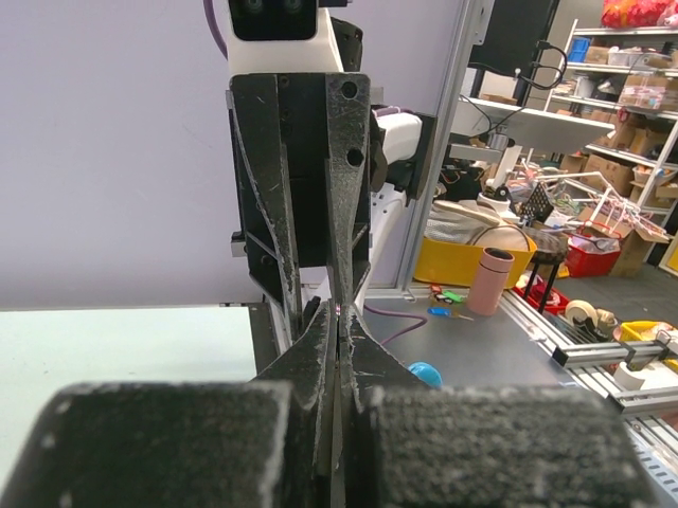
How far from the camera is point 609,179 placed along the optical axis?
4138mm

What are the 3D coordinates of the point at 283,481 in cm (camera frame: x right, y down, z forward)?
(-0.5, 2.1, 3.8)

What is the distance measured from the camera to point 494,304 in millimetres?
878

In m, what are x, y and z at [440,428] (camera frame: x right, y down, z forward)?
(0.008, 0.013, 0.032)

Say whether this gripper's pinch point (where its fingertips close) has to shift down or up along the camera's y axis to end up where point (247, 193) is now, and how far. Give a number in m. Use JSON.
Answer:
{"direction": "up", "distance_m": 0.049}

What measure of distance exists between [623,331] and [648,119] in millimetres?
2740

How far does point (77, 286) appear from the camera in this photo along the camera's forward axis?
0.75 m

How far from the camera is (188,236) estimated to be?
30.17 inches

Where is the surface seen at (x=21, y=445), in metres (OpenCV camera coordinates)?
(-0.363, 0.213, 0.464)

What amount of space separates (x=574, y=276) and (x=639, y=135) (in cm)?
173.1

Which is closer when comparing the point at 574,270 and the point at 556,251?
the point at 556,251

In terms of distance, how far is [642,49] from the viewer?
3.84m

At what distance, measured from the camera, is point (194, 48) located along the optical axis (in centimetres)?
63.3

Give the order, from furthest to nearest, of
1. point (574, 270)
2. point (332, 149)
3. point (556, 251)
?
point (574, 270) > point (556, 251) > point (332, 149)

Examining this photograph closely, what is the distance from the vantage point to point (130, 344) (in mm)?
638

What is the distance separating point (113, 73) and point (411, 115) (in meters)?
0.45

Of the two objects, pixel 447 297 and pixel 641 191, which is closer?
pixel 447 297

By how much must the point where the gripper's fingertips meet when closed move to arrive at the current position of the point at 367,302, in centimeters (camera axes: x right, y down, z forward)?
(5.2, 7.6, 71.0)

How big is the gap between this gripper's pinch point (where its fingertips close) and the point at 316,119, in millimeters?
101

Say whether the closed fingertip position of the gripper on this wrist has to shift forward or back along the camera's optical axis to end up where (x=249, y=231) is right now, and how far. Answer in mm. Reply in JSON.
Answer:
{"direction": "forward", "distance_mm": 58}

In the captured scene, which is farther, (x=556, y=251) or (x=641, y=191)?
(x=641, y=191)

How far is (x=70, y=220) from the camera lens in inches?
27.36

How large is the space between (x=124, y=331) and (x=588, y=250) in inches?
143.52

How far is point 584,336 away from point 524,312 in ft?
5.92

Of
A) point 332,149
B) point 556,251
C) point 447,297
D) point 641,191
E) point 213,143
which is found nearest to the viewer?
point 332,149

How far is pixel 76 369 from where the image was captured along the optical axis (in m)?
0.57

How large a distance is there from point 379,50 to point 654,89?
4248 mm
